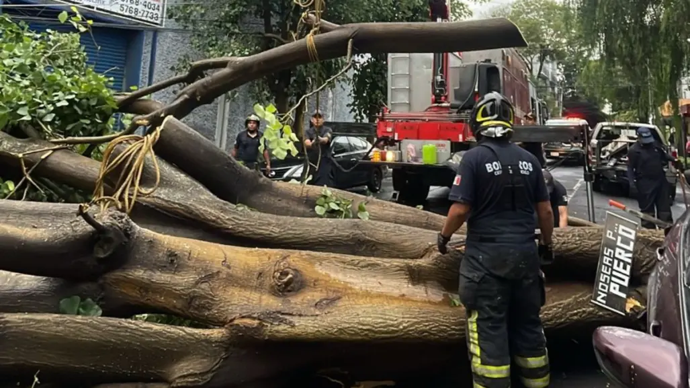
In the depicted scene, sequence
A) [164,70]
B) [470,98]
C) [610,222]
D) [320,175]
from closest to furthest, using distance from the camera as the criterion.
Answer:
[610,222]
[320,175]
[470,98]
[164,70]

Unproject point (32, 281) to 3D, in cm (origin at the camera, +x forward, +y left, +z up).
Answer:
(334, 175, -49)

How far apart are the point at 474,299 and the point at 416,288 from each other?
51cm

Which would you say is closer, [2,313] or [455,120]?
[2,313]

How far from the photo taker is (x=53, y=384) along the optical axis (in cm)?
307

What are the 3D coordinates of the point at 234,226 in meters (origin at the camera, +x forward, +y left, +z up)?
(3.93, 0.73, -0.22)

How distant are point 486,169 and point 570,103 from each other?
40030 mm

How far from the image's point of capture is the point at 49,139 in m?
4.64

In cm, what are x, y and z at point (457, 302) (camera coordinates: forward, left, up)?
(344, -65, -63)

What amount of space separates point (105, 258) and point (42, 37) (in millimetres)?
4126

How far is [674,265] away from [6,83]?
475 cm

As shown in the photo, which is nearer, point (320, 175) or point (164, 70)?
point (320, 175)

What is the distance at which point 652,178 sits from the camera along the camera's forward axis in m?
8.50

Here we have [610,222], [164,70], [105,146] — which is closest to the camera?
[610,222]

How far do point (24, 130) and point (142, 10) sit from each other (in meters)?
8.98

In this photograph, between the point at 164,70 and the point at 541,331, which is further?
the point at 164,70

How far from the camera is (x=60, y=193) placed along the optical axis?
15.4ft

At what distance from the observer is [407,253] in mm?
3902

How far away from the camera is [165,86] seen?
4461mm

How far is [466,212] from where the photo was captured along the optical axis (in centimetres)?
312

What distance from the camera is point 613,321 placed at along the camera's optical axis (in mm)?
3572

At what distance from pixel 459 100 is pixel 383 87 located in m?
6.24
